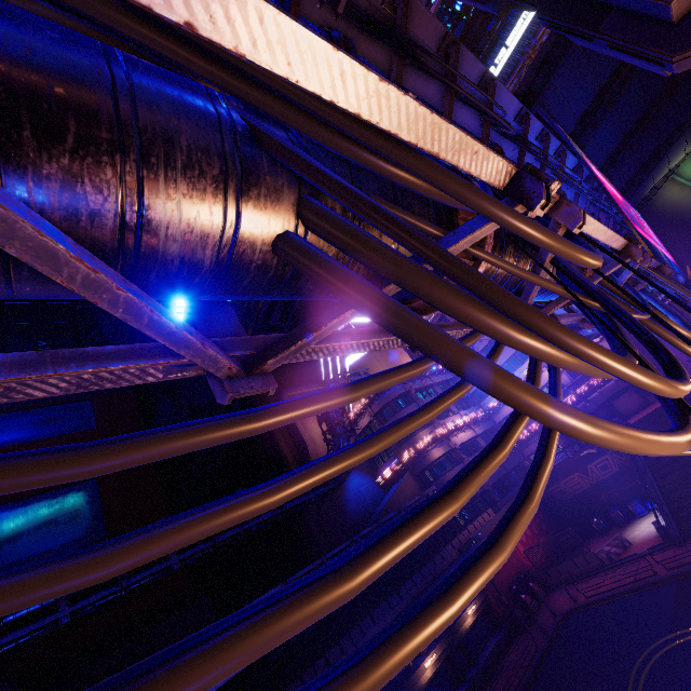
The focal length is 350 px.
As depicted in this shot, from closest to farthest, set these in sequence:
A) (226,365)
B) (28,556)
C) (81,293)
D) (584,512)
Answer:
(81,293) → (226,365) → (28,556) → (584,512)

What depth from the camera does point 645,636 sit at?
1619 centimetres

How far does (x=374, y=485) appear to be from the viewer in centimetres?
3906

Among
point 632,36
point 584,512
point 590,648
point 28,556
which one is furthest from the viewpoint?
point 584,512

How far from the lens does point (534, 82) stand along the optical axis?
873 cm

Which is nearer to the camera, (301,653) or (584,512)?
(301,653)

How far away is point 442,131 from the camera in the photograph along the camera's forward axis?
2.09 meters

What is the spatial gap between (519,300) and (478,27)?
55.1m

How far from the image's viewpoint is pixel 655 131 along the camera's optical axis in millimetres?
14594

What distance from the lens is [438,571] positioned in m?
25.0

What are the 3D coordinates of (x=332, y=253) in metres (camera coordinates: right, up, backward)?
(-0.10, 0.69, -2.57)

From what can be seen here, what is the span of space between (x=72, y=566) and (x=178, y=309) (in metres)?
7.76

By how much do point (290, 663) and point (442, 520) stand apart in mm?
23913

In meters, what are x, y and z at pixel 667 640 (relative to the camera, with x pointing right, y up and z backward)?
(14.06, -12.88, -15.07)

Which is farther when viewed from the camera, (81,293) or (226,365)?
(226,365)

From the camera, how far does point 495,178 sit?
2715 millimetres

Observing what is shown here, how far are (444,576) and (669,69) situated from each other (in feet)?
86.9

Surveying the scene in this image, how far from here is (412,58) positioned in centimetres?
520

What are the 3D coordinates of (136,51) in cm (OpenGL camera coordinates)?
(-120, 168, -198)

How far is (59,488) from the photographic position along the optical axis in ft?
93.1

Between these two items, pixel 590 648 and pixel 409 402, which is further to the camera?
pixel 409 402

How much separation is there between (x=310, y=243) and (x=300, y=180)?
39 cm

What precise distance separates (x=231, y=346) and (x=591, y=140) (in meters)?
15.4
